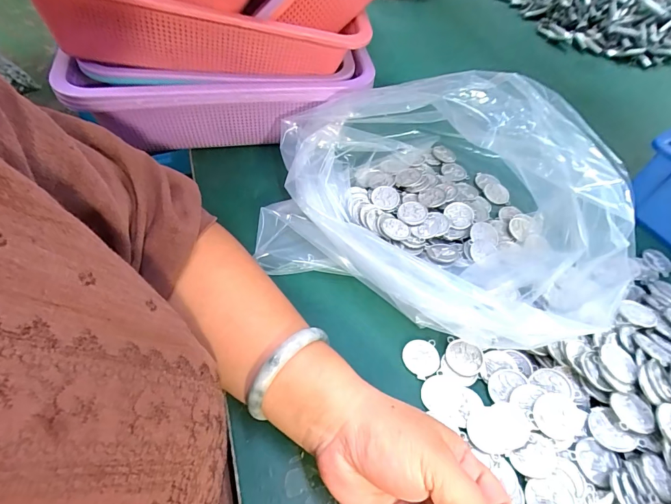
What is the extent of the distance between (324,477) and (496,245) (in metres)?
0.264

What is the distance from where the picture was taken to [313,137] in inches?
14.97

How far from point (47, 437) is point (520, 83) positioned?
35.1cm

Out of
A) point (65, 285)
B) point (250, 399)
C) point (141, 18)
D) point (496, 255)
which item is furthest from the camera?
point (496, 255)

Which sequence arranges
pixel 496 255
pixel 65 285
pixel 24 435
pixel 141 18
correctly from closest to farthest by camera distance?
pixel 24 435
pixel 65 285
pixel 141 18
pixel 496 255

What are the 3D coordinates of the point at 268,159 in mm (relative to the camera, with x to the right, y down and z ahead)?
(-77, -106, 440)

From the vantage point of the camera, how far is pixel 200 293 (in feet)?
0.821

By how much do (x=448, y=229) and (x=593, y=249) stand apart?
0.126 metres

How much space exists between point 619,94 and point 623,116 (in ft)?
0.254

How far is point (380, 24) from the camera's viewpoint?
2.412ft

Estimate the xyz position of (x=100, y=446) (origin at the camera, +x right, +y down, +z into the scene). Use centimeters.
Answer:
(-9.1, 7.6, 14.9)

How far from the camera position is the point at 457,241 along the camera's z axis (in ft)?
1.244

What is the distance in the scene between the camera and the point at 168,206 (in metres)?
0.248

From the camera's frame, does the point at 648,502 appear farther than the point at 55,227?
Yes

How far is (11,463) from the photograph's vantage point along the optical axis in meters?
0.125

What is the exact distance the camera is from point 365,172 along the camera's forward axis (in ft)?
1.351

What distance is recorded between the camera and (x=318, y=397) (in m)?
0.221

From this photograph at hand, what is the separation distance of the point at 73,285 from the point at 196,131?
0.278m

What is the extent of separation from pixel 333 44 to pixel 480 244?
9.13 inches

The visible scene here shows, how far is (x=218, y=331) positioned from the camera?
0.242m

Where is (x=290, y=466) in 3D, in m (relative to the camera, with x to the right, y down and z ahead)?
(-0.030, 0.143, 0.254)

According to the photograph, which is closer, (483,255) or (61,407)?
(61,407)

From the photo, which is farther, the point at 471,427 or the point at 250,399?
the point at 471,427
